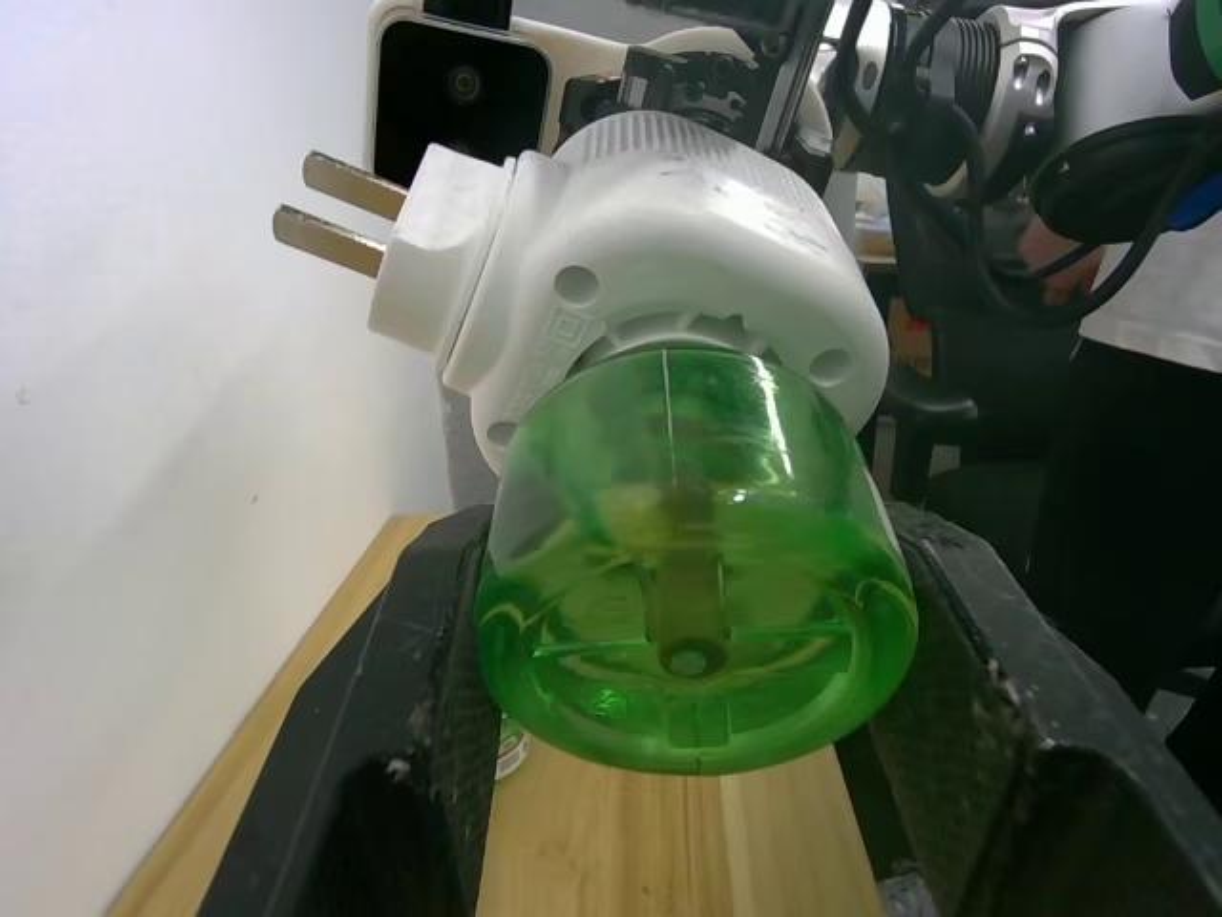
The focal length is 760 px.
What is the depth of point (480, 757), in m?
0.072
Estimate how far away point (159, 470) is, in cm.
30.9
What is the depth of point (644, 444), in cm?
7.1
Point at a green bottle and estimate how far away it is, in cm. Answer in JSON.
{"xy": [697, 610], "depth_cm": 6.8}
